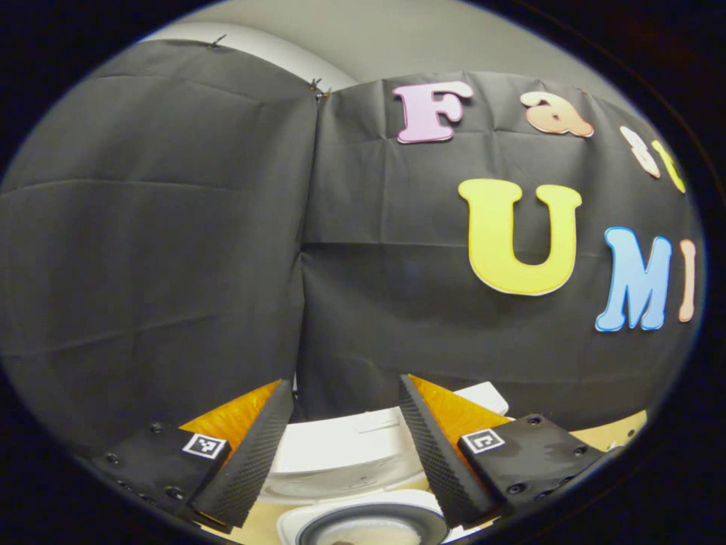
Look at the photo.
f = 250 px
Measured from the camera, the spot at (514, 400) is 50.0 centimeters away.
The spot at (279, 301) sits 74.8 centimeters from the camera.
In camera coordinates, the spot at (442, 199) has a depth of 61.3 centimeters.
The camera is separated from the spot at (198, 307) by 51.2 centimeters.
